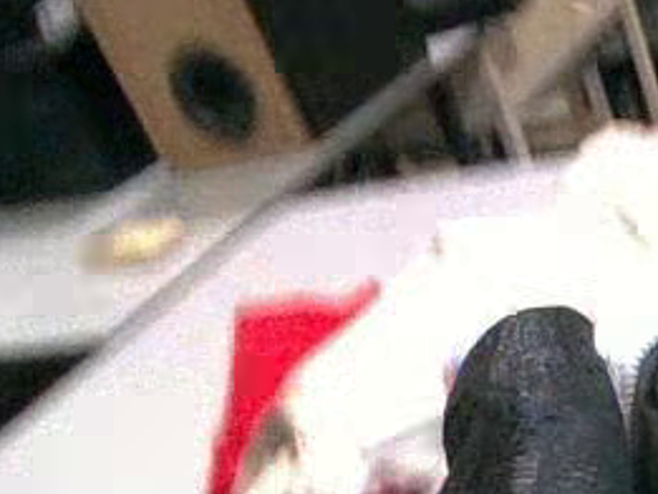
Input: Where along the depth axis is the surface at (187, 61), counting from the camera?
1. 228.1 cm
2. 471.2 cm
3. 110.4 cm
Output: 3
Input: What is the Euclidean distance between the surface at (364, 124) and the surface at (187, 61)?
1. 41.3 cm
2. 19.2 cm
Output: 2
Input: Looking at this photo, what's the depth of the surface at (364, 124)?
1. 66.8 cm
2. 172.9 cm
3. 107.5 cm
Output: 3
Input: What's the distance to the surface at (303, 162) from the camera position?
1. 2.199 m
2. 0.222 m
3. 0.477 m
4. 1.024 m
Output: 4
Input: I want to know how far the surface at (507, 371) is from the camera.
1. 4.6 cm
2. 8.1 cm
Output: 2
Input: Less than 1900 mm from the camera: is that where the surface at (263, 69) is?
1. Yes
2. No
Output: 1
